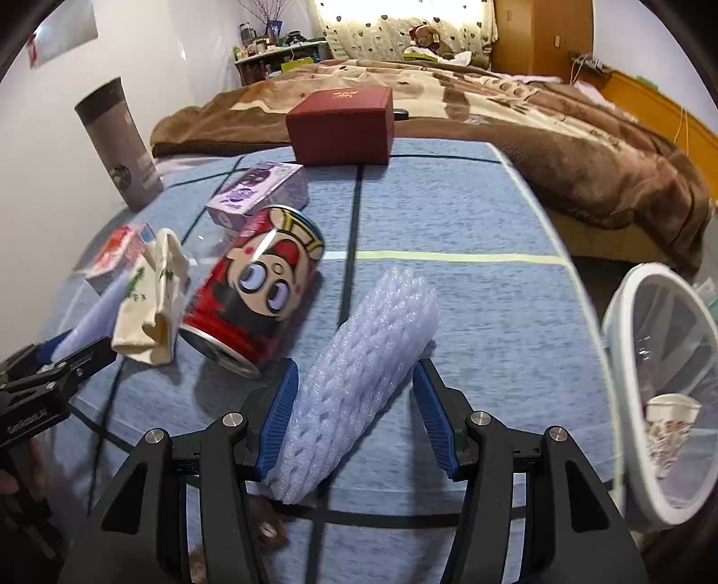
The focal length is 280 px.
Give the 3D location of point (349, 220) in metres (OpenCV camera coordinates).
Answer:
(-0.002, -0.058, 0.205)

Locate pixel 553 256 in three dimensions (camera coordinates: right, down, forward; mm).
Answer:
(146, -30, 161)

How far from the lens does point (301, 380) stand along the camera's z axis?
0.134 m

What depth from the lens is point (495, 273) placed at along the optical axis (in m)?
0.160

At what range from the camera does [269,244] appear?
0.129m

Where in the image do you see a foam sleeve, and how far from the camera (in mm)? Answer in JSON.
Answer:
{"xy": [359, 378], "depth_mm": 107}

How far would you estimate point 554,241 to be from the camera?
17.1 centimetres

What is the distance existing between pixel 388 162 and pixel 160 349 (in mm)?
256

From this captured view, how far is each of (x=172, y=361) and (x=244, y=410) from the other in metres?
0.100

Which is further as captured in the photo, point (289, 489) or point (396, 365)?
point (396, 365)

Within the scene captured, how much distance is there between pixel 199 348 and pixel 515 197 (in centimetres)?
26.9

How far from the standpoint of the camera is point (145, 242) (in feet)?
0.666

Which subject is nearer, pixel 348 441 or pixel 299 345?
pixel 348 441

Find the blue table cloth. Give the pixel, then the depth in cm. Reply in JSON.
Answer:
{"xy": [471, 306], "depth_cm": 14.8}

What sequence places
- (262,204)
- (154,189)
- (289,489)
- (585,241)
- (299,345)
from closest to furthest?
(289,489), (299,345), (262,204), (154,189), (585,241)

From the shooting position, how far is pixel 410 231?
0.625 ft

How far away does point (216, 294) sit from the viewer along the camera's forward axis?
0.111m

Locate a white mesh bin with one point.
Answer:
(664, 395)

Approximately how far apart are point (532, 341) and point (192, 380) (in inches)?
7.72

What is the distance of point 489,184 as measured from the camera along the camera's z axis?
8.66 inches
